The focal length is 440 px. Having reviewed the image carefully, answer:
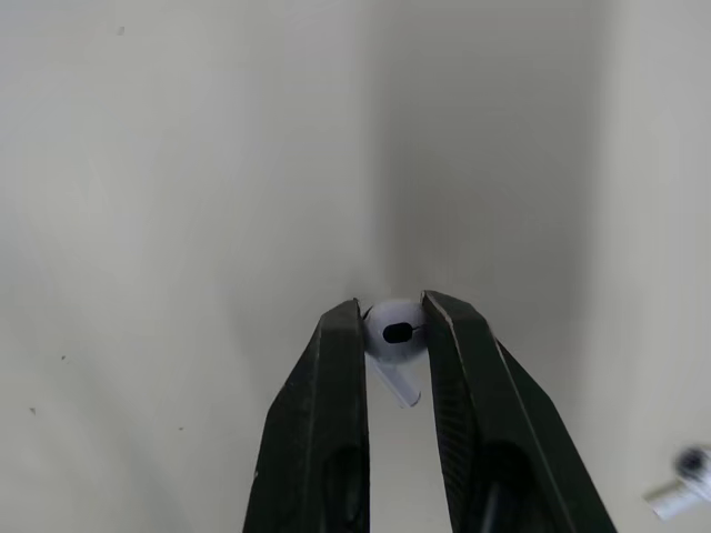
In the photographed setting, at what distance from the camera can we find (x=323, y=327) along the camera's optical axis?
0.081 metres

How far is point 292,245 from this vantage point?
10.5 centimetres

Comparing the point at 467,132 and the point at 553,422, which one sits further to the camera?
the point at 467,132

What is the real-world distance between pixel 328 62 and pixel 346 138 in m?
0.016

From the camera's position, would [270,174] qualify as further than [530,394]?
Yes

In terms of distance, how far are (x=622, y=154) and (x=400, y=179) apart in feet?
0.174

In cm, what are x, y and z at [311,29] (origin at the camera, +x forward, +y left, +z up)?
(8.7, 1.0, 4.8)

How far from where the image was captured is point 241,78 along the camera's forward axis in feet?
0.295

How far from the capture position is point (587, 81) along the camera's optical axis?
3.70 inches

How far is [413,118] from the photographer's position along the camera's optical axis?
3.71 inches

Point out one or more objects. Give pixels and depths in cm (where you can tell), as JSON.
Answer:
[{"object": "pale desk", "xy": [168, 167]}, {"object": "white earbud", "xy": [391, 334], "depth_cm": 9.5}]

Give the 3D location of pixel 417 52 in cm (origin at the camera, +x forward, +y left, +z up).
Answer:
(8.9, -1.2, 4.5)

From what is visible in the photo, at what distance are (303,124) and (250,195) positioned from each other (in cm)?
2.0

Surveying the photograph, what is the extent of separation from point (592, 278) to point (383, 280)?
0.181 ft

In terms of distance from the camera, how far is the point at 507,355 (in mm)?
73

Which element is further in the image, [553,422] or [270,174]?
[270,174]

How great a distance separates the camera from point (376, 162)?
98mm

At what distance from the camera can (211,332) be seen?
113mm
